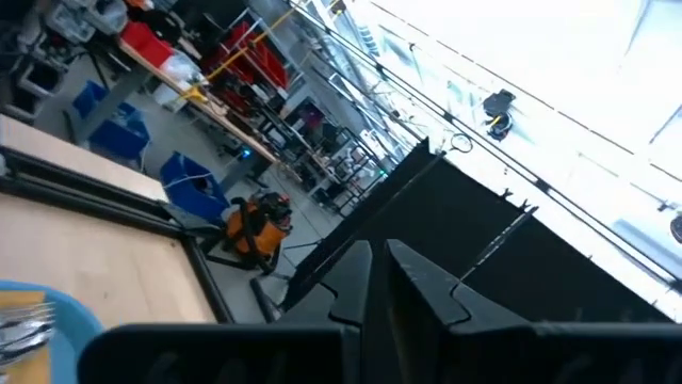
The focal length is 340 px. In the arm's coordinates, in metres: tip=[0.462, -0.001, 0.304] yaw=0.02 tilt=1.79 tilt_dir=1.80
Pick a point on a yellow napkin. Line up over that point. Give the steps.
Yellow napkin: pixel (36, 362)
Spot straight below the gripper: below the image
Gap right in the image ≈ -0.103 m
Gap up in the image ≈ 0.171 m
Image right, in the arm's axes = (cos(yaw), sin(yaw)) = (cos(0.02), sin(0.02)) = (1.000, 0.020)
Image up, in the arm's axes = (-sin(yaw), cos(yaw)) = (-0.020, 1.000)
Move = gap right × image right + gap up × image up = -0.103 × (1.000, 0.020) + 0.171 × (-0.020, 1.000) = (-0.106, 0.169) m
Target = tip + move = (0.462, -0.001) + (-0.106, 0.169) = (0.356, 0.168) m
Distance to move = √((-0.106)² + 0.169²) = 0.199 m
Lined up before moving (within 0.02 m)? 0.199 ≥ 0.02, so no
